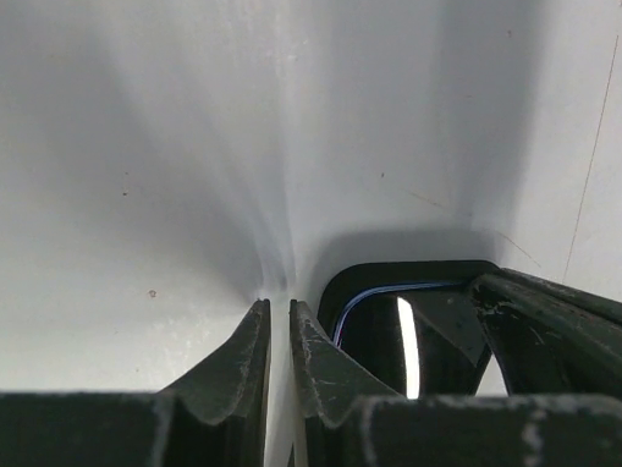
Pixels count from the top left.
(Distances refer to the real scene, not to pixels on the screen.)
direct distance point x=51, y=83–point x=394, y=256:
111 millimetres.
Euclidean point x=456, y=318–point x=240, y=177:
97 millimetres.
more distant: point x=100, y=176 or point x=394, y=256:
Point x=394, y=256.
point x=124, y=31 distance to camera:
101 millimetres.
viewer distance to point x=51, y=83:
100 millimetres.
